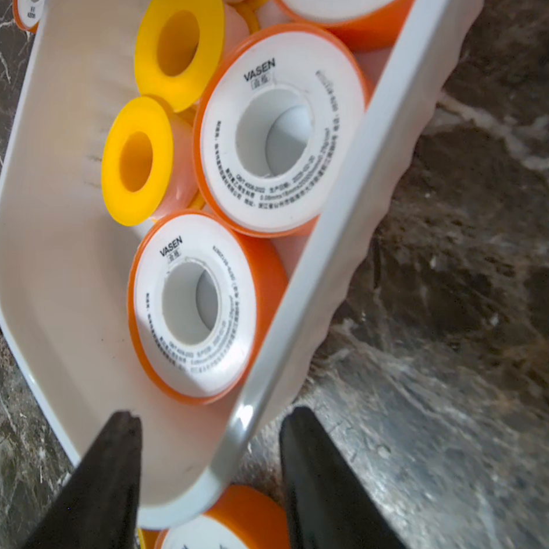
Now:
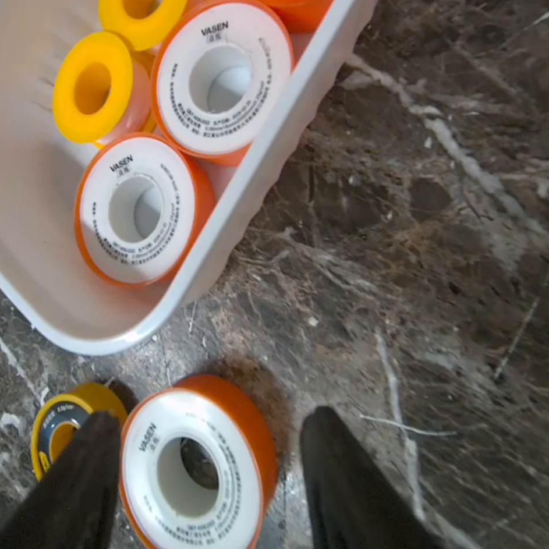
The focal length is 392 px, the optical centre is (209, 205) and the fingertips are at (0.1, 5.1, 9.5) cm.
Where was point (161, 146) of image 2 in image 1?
[212, 224]
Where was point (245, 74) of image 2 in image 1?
[306, 118]
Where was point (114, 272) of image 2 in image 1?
[173, 381]
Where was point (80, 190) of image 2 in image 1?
[132, 278]
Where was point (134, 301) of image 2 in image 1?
[192, 419]
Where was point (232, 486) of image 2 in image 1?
out of view
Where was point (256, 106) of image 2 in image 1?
[322, 163]
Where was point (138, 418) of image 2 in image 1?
[169, 537]
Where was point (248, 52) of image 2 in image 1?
[305, 92]
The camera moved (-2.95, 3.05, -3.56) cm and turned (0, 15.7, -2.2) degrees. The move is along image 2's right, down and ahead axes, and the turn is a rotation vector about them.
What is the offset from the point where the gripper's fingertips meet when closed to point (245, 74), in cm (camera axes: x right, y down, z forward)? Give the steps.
Same point in image 1: (306, 118)
Lens distortion: small
Without the rotation = (306, 118) rotated by (0, -15.7, 2.2) degrees = (200, 122)
Shift in y = 122 - 74 = 48 px
Pixels from centre = 122 - 205 = -83 px
Depth = (focal length * move down - pixels from centre * move ahead) / shift = (392 * 3.05 - (-83) * (-3.56)) / 48 = (1195.6 - 295.48) / 48 = 900.12 / 48 = 18.8 cm
Right of the camera ≈ 1.7 cm
Down from the camera ≈ -5.9 cm
Offset = (right, down, depth) - fingertips = (1.7, -5.9, 18.8) - (0.1, 5.1, 9.5) = (1.6, -11.0, 9.3) cm
If I closed now, would that point be between the fingertips? no
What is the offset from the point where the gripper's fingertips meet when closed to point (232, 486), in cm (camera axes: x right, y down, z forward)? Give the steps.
Same point in image 1: out of view, so can't triangulate
Estimated depth ≈ 16.5 cm
Right of the camera ≈ 0.9 cm
Down from the camera ≈ 11.0 cm
Offset = (right, down, depth) - fingertips = (0.9, 11.0, 16.5) - (0.1, 5.1, 9.5) = (0.8, 5.9, 7.0) cm
If I closed now, would that point be between the fingertips? no
